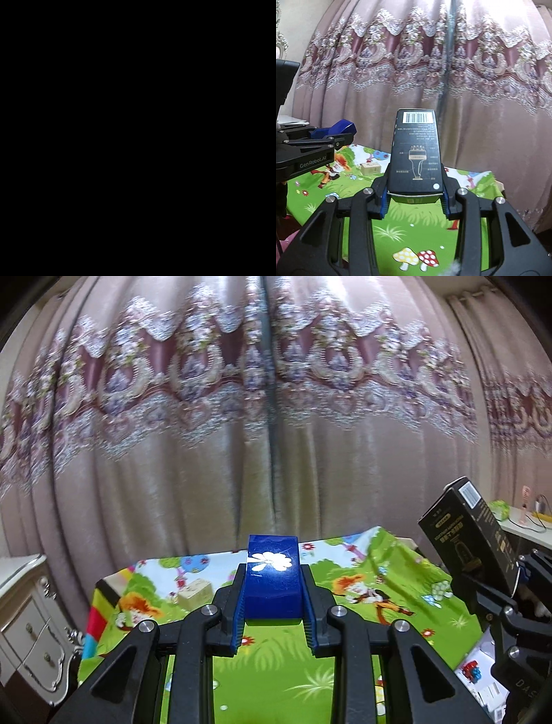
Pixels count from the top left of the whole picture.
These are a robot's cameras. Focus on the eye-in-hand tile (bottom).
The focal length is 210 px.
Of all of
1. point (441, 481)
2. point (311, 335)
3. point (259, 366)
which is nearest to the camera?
point (259, 366)

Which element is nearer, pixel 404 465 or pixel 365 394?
pixel 365 394

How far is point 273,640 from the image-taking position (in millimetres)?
392

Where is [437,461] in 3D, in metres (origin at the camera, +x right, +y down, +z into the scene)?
(0.706, -0.226, 0.696)

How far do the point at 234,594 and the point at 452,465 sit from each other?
1.063 meters

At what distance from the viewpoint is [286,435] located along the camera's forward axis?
2.056 feet

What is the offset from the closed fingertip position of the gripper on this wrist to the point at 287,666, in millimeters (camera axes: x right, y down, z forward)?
(26, 246, 186)

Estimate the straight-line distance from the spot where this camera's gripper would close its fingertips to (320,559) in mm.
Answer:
616

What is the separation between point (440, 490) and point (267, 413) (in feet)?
2.614

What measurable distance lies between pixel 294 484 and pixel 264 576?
0.599m

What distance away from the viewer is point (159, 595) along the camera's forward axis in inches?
21.04

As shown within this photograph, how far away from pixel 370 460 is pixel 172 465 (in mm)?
692

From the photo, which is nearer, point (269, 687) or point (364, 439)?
point (269, 687)

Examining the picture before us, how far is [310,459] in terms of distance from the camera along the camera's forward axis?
2.135 ft

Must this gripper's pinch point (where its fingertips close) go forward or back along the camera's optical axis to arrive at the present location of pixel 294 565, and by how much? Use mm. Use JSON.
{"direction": "back", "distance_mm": 25}

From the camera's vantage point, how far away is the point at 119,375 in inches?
16.51

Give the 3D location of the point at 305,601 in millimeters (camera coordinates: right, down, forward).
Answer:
(15, 41, 92)

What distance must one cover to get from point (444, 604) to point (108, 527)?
3.246ft

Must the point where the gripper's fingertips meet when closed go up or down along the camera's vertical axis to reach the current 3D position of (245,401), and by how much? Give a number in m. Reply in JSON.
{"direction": "up", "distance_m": 0.348}

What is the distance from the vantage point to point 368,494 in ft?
2.477

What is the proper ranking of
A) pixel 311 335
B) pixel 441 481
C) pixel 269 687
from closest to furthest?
1. pixel 269 687
2. pixel 311 335
3. pixel 441 481

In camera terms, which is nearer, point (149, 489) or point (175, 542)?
point (149, 489)

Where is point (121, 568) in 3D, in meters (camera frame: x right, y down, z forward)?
(-0.518, 0.188, 0.571)

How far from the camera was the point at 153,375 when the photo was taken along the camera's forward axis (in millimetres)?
519

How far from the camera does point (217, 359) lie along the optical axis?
1.755 ft

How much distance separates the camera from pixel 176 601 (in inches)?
20.88

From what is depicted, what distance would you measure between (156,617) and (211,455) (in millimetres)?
490
